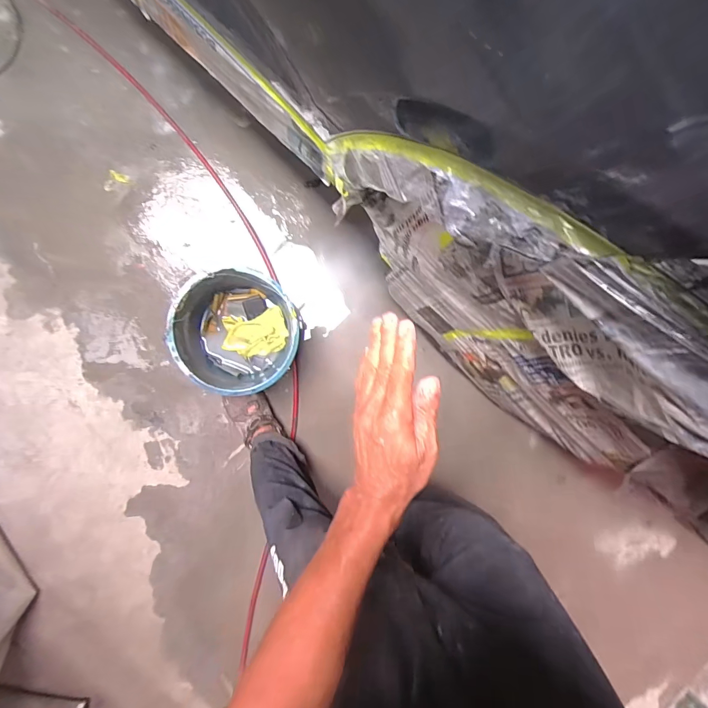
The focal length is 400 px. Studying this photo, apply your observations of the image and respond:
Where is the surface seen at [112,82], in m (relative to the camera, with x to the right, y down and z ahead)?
(-0.609, -0.685, 1.000)

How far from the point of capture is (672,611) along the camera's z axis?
1253 mm

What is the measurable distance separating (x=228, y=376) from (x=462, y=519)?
59.8 centimetres

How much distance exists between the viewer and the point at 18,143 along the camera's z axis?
97.6cm

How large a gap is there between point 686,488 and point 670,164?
2.024 feet

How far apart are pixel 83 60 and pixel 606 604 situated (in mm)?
2088

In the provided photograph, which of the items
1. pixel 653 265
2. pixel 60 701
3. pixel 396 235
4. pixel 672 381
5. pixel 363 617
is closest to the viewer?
pixel 653 265

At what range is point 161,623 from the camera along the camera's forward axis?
3.824 feet

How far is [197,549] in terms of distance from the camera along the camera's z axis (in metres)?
1.14

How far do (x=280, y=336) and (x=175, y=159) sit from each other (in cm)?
54.3

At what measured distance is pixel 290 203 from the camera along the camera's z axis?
3.523 ft

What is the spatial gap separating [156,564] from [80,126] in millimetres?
1188

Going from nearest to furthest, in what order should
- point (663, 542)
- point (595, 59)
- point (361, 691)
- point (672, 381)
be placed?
point (595, 59) < point (672, 381) < point (361, 691) < point (663, 542)

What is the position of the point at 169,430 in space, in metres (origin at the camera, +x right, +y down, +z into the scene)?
(-0.490, 0.202, 1.051)

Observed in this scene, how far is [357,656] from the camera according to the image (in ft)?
1.60

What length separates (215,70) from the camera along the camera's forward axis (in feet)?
2.44

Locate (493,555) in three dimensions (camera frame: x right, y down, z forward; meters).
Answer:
(0.212, 0.306, 0.603)

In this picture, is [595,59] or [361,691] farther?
[361,691]

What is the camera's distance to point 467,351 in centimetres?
88.4

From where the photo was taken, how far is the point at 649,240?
26.8 centimetres

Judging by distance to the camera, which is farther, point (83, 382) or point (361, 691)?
point (83, 382)

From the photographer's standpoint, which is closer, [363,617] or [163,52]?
[363,617]

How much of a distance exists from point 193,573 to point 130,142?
1192 millimetres
